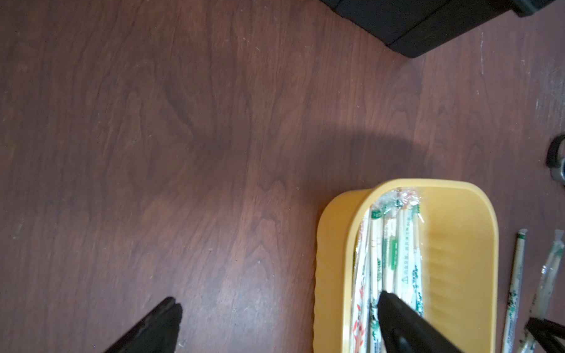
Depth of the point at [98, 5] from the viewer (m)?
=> It's about 0.147 m away.
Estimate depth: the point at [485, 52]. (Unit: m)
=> Estimated at 0.280 m.
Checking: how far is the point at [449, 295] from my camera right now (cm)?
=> That's 21.4 cm.
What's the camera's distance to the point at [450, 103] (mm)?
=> Around 260 mm.
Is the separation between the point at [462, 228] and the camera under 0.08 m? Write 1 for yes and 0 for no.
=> 0
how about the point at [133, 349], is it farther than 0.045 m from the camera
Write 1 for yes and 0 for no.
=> 1
